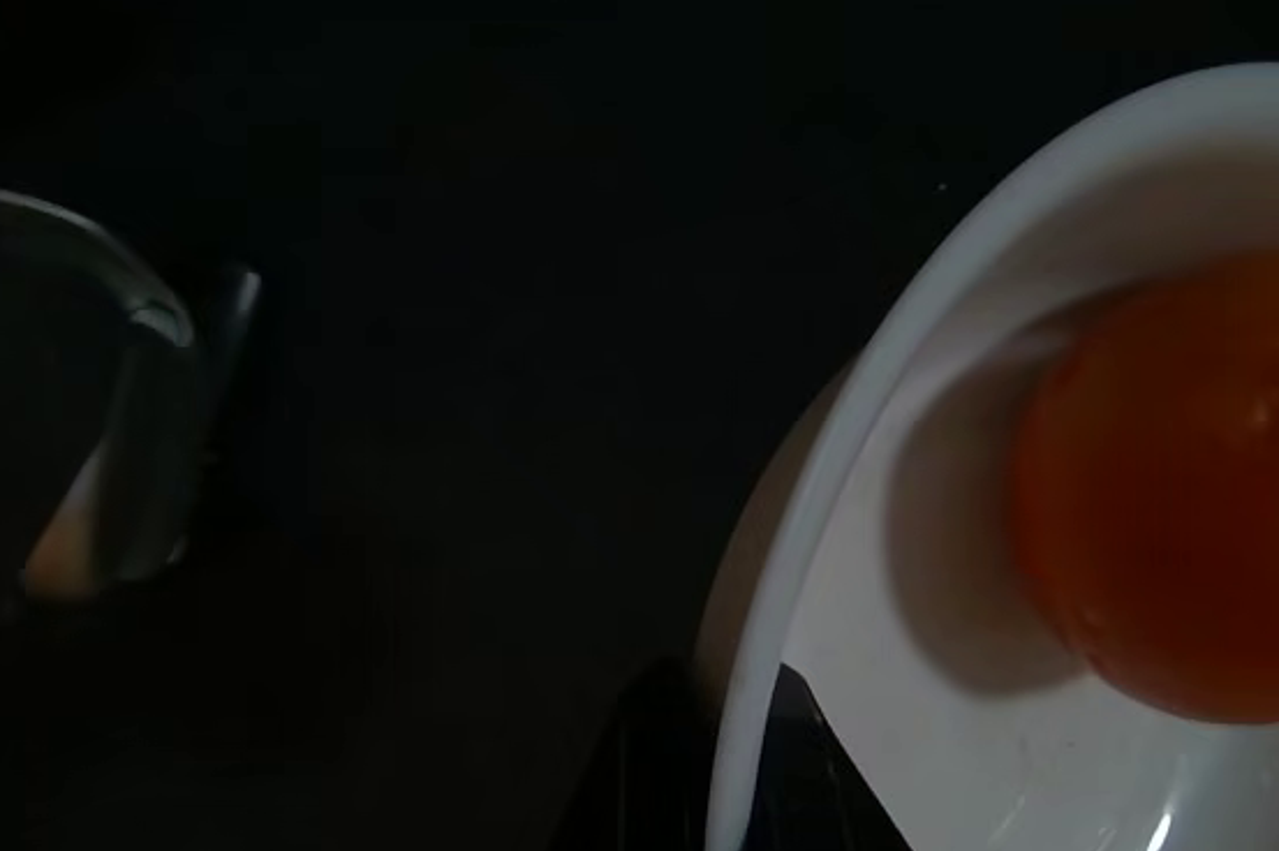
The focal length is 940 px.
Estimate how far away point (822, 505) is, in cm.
7.3
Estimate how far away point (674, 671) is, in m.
0.086
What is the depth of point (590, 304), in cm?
32.7
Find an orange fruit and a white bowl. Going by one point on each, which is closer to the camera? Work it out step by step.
Orange fruit: pixel (1187, 484), depth ~ 10.7 cm
White bowl: pixel (991, 743), depth ~ 14.2 cm
Compare the depths: 10.7 < 14.2
Closer: orange fruit
